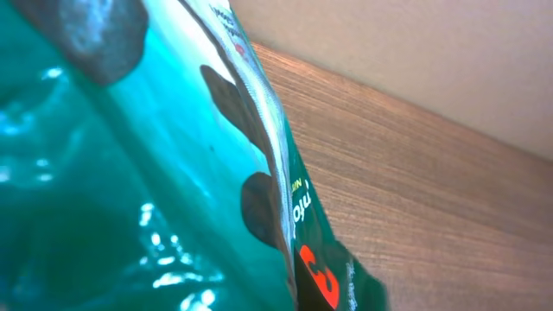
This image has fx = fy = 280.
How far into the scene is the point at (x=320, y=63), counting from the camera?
about 0.269 m

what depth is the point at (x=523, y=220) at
about 0.349 m

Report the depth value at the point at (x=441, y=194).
about 0.288 m

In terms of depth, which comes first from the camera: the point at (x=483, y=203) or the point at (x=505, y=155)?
the point at (x=483, y=203)

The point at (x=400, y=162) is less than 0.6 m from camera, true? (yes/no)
yes

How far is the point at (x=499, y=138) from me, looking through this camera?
about 0.385 m

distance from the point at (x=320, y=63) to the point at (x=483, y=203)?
about 0.250 m

